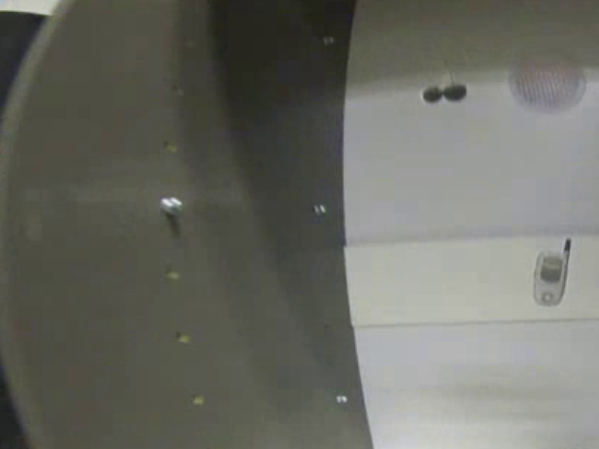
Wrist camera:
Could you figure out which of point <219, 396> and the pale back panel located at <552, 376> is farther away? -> That's the pale back panel located at <552, 376>.
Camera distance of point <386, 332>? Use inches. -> Maybe 15.4 inches.
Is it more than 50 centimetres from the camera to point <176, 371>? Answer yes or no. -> no
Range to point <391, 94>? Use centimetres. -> The depth is 40.3 centimetres.
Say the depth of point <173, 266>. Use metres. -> Its depth is about 0.223 metres.
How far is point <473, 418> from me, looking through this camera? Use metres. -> Somewhere near 0.356 metres.
